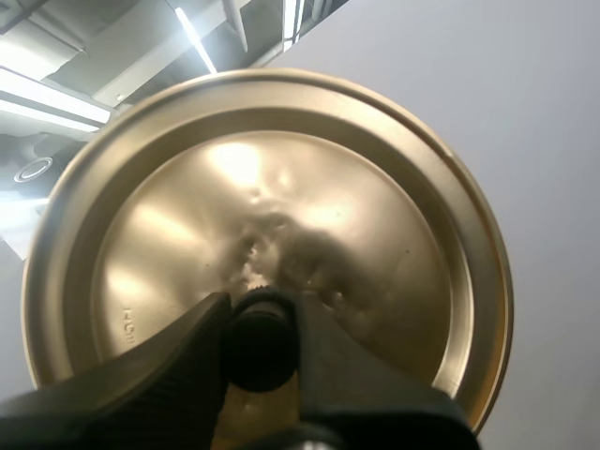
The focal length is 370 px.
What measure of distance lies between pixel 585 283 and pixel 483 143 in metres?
0.213

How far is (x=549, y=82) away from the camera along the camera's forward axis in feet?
1.330

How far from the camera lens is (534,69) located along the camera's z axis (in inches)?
15.92

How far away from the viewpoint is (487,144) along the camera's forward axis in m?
0.412

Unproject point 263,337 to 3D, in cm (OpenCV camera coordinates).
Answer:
(-1.3, 3.4, 11.0)

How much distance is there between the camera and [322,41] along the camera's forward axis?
39.4 centimetres

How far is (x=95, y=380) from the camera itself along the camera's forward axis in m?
0.067

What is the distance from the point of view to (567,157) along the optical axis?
41.2 cm

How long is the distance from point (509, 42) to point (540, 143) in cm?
11.8

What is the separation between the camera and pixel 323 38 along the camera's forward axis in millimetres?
394

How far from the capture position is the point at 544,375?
1.469 ft

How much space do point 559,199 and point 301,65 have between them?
33.1cm

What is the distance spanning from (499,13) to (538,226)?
0.242 metres

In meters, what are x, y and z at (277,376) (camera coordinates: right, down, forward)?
(-0.009, 0.046, 0.110)

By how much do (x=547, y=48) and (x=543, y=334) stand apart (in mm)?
333

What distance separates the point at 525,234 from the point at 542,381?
7.46 inches

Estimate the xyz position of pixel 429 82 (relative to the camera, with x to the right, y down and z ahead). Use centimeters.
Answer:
(13.7, -15.8, 40.5)

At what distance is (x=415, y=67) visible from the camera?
40.1cm
